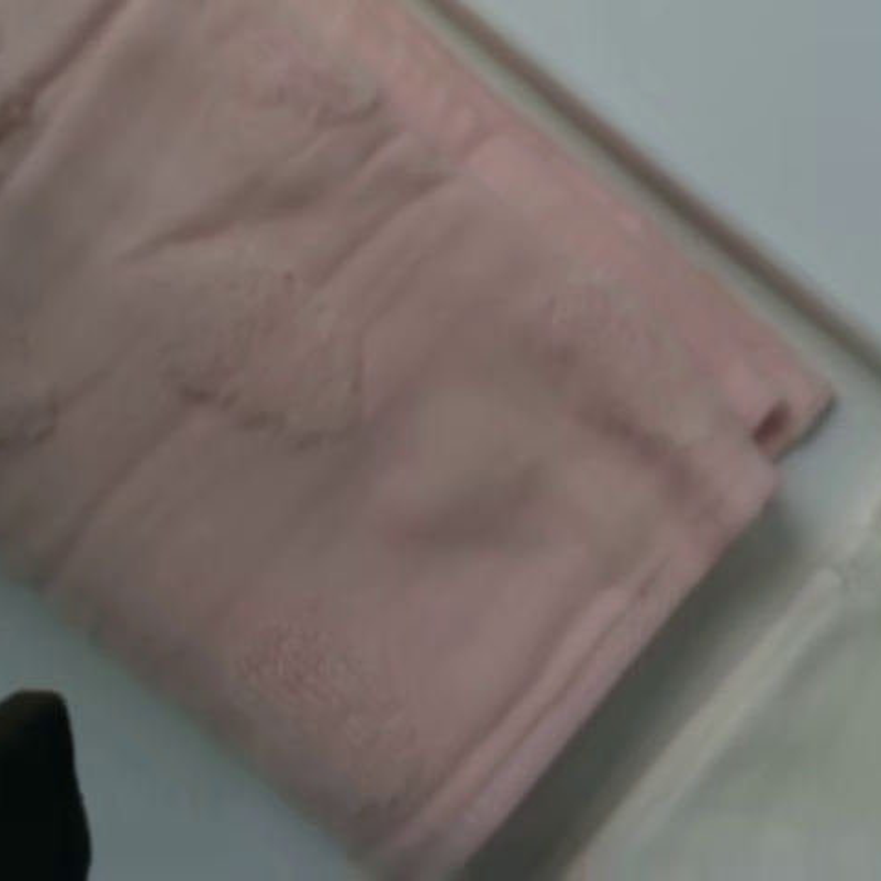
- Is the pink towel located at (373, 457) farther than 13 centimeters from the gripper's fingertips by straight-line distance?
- No.
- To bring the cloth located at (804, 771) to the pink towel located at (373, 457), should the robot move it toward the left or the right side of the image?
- Left.
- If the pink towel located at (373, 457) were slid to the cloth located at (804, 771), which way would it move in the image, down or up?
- Down.
